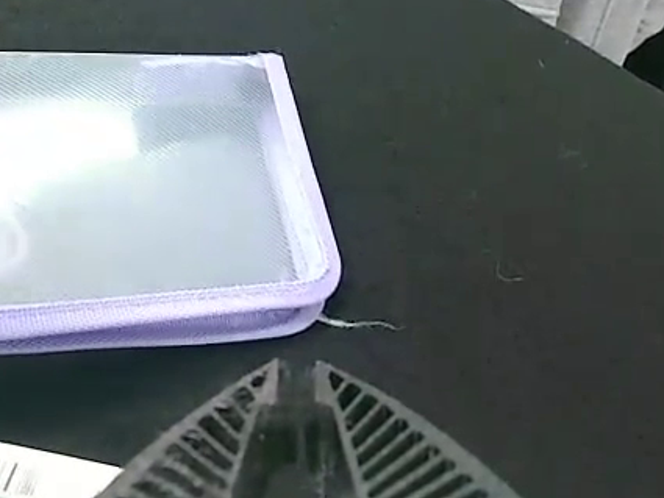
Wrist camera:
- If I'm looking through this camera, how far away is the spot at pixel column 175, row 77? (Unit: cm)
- The spot at pixel column 175, row 77 sits about 33.3 centimeters away.
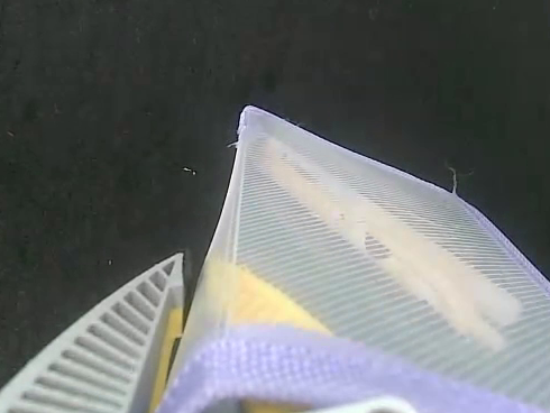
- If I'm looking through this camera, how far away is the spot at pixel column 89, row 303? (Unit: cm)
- The spot at pixel column 89, row 303 sits about 24.5 centimeters away.
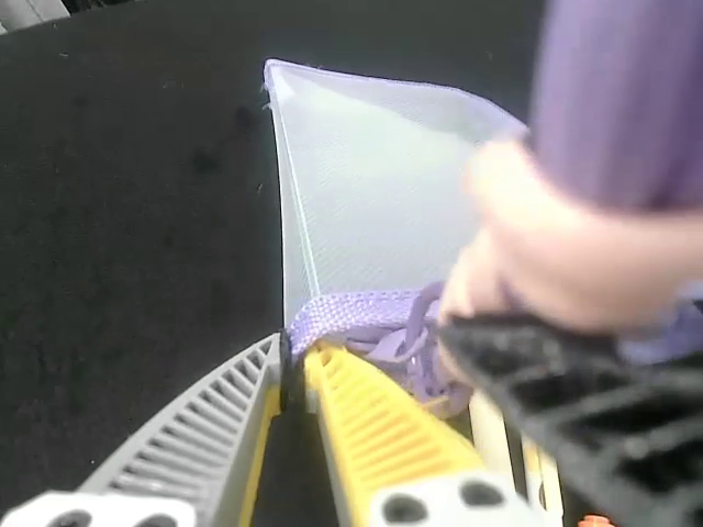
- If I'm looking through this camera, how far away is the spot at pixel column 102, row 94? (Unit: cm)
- The spot at pixel column 102, row 94 sits about 28.9 centimeters away.
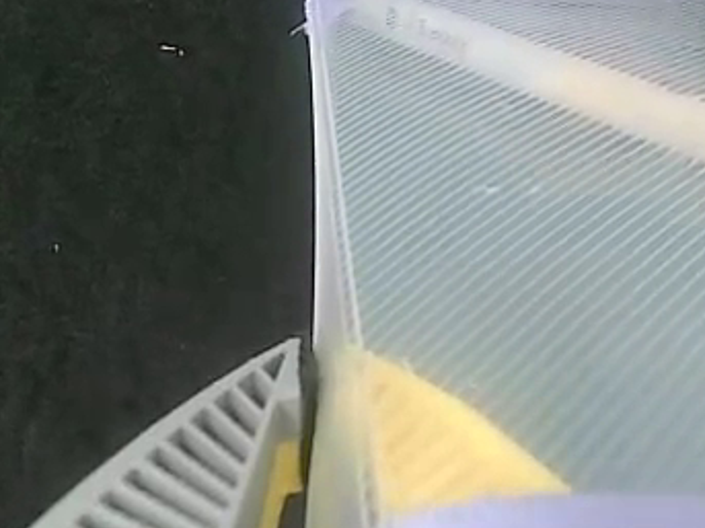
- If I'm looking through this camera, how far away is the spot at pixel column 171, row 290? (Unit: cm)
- The spot at pixel column 171, row 290 sits about 25.9 centimeters away.
